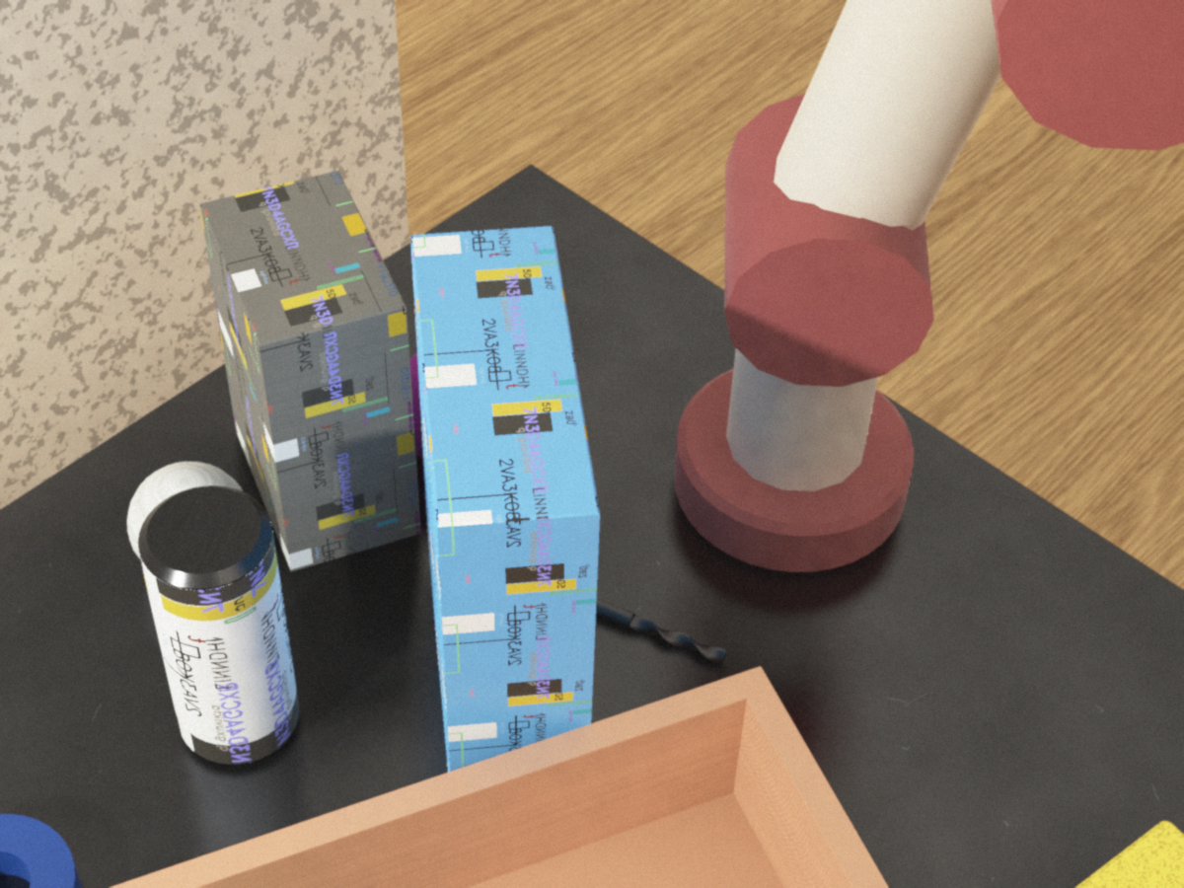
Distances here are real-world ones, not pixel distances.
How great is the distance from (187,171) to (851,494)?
0.435m

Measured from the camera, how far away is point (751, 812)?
0.856 metres

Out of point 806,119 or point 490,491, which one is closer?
point 490,491

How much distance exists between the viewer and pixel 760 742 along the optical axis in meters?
0.818

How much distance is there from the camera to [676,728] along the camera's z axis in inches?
32.02

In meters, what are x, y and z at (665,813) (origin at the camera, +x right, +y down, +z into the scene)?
(0.032, 0.159, 0.861)

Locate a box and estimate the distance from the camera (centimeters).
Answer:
(504,490), 71.5 centimeters

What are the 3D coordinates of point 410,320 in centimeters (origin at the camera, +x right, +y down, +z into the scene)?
(-9.6, -6.6, 106.6)

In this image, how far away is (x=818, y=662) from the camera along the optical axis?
923 mm

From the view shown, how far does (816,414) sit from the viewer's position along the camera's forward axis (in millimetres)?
907

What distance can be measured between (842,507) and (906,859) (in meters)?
0.171

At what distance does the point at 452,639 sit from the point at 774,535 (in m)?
0.229

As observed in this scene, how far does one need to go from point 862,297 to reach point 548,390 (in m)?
0.158

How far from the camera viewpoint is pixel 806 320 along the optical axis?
33.19 inches

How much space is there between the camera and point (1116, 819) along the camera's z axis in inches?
34.30

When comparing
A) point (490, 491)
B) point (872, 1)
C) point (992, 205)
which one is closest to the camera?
point (490, 491)

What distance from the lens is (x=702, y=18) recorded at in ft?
7.892

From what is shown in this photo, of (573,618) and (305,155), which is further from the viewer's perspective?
(305,155)
